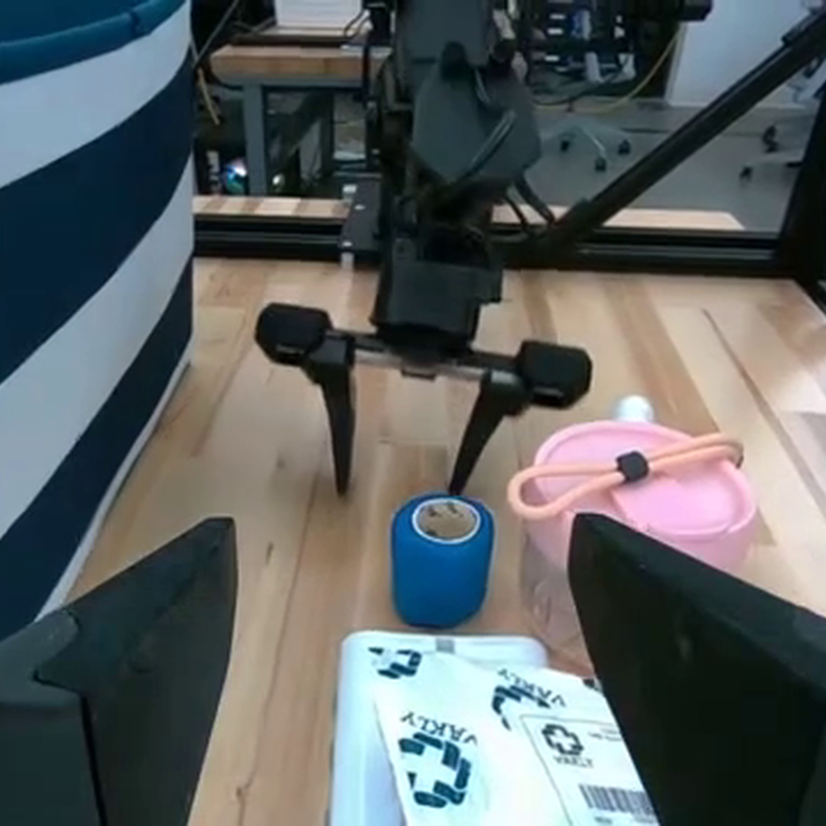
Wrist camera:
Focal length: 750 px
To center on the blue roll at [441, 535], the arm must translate right.
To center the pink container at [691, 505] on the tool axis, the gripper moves 5.2 inches right and 3.1 inches down.
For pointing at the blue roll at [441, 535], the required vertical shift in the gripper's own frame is down.
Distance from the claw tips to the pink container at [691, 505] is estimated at 9.2 inches.
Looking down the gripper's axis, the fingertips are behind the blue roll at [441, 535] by 8.3 inches.
